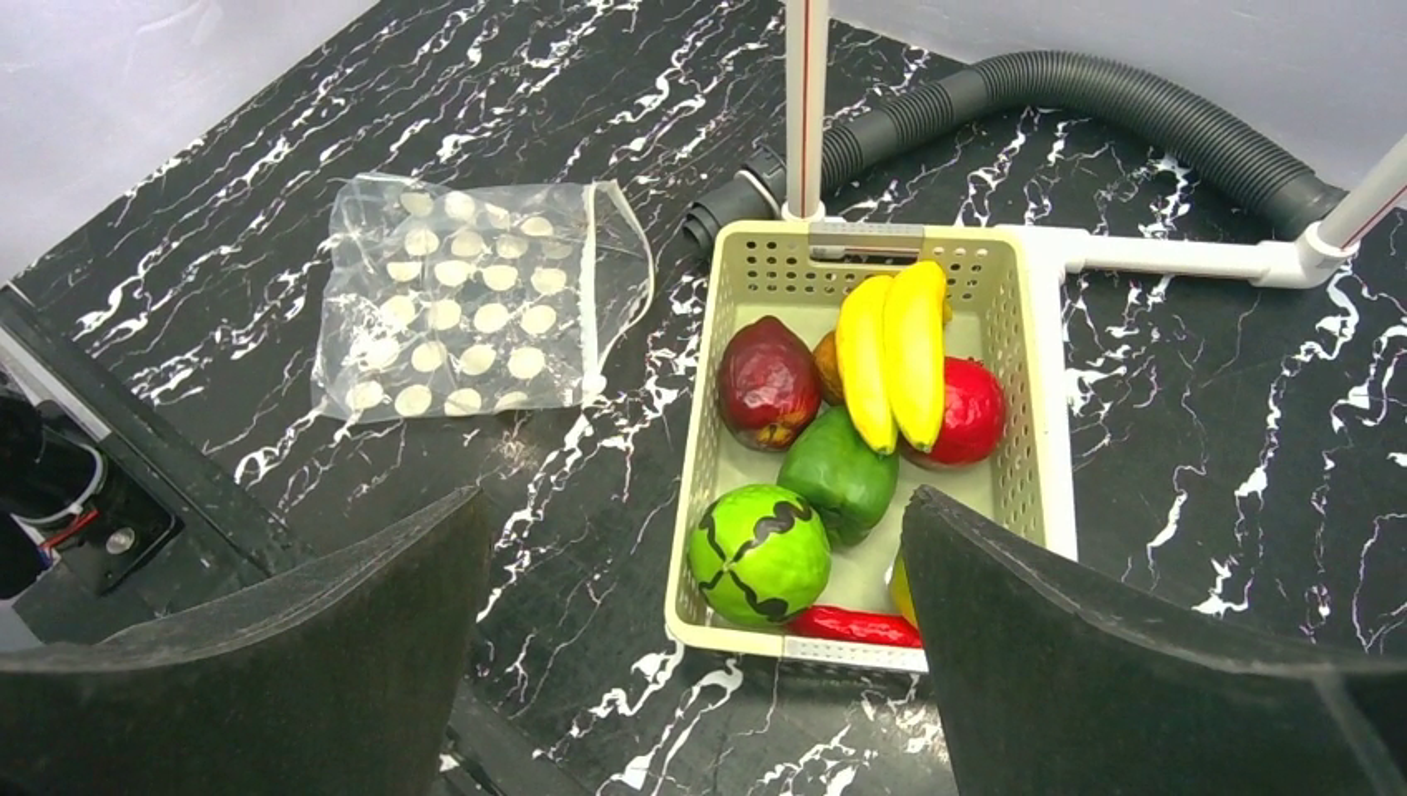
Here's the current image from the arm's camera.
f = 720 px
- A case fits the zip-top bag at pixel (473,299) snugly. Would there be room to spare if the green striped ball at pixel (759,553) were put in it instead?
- Yes.
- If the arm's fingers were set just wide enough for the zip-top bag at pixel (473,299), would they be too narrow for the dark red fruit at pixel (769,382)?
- No.
